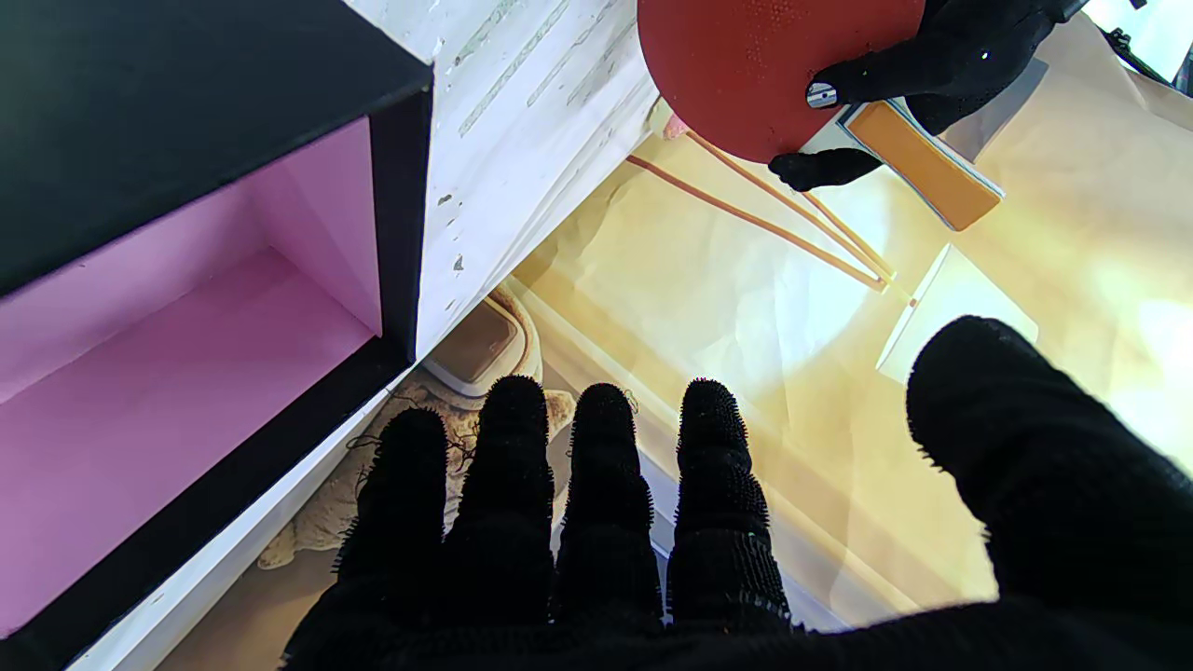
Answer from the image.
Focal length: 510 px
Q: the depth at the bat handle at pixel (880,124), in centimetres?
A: 29.2
